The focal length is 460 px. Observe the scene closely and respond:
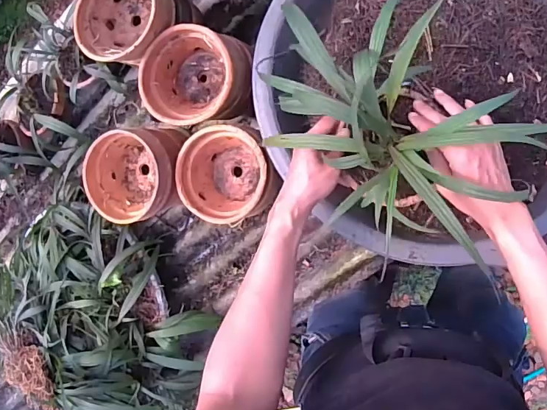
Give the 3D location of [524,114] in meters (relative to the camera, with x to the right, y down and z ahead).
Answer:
(0.371, -0.142, 0.598)

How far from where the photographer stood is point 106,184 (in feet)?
2.457

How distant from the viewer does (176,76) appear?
28.93 inches

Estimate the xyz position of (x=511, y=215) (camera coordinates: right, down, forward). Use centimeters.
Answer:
(26.0, 0.9, 45.0)

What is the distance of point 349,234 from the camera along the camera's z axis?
2.033ft

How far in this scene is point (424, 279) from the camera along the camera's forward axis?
1.350m

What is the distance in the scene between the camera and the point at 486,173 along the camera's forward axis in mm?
453

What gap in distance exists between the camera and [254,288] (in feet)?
1.593

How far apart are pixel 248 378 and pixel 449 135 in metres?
0.314

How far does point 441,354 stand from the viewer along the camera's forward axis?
42.8 cm

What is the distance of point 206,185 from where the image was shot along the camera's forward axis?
29.35 inches

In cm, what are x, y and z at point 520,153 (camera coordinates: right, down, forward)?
(38.0, -8.5, 62.9)

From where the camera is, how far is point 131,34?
0.698 m
